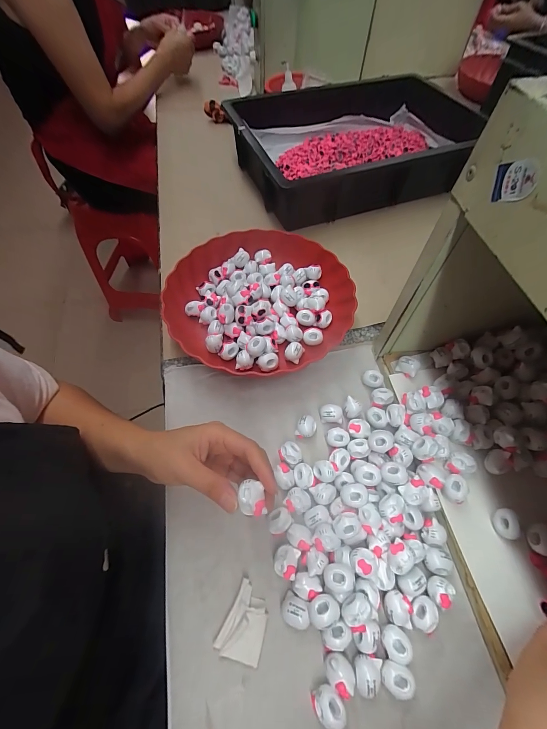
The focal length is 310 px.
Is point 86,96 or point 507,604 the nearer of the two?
point 507,604

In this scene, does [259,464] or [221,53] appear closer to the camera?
[259,464]

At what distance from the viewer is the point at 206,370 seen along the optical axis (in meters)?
0.389

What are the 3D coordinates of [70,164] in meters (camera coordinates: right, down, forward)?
(-0.537, -0.529, 0.808)

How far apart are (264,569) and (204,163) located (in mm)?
937

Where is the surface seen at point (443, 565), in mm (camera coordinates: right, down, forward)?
(153, 181, 275)

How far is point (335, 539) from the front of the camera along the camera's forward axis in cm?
27.5

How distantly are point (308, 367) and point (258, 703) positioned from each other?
0.312 metres

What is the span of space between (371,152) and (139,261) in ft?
3.946

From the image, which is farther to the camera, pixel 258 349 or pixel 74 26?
pixel 74 26

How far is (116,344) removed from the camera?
1734 millimetres

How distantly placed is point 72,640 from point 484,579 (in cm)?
33.9

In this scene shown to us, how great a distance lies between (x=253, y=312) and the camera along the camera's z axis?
396mm

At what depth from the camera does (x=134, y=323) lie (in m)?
1.685

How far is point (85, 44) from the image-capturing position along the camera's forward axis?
24.69 inches

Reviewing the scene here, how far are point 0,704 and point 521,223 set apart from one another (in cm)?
40.8

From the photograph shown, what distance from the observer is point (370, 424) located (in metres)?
0.353

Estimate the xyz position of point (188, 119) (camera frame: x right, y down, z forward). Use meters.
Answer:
(-0.215, -0.619, 0.770)

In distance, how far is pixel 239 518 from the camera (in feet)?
1.002

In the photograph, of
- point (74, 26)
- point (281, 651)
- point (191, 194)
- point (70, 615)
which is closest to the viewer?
point (70, 615)

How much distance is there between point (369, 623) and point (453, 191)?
1.140 feet

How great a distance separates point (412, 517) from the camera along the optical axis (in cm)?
29.6

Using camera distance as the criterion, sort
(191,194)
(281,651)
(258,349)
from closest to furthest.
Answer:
(281,651)
(258,349)
(191,194)
